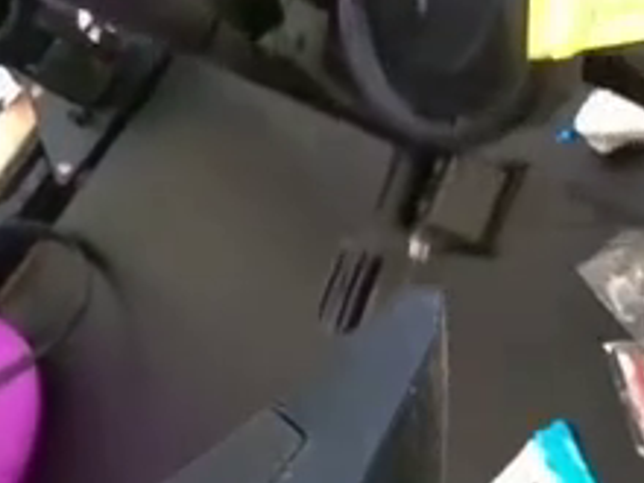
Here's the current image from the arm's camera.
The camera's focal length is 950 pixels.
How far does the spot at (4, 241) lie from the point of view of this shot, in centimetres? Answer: About 65.3 cm.
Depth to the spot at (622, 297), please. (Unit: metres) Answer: 0.326 m.
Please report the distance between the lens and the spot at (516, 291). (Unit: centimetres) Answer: I'd say 36.5 cm.
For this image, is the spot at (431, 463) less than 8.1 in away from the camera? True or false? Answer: True.
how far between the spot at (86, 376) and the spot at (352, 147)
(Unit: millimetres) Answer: I get 211 mm.
